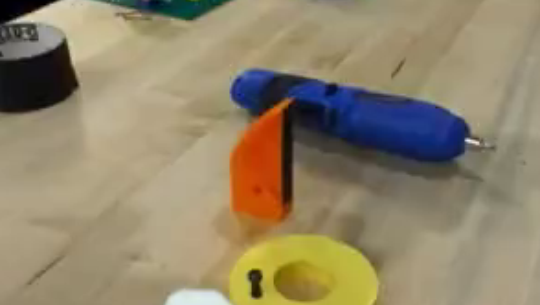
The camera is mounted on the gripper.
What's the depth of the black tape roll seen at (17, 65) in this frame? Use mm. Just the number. 592
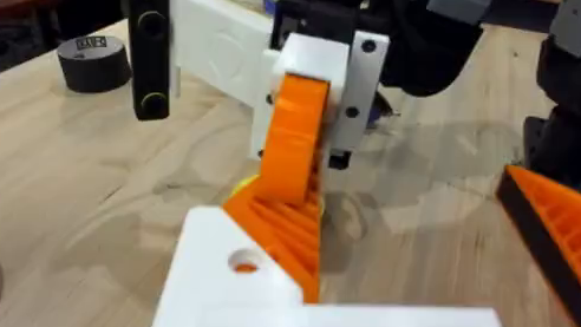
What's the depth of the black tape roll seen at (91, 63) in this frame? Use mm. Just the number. 561
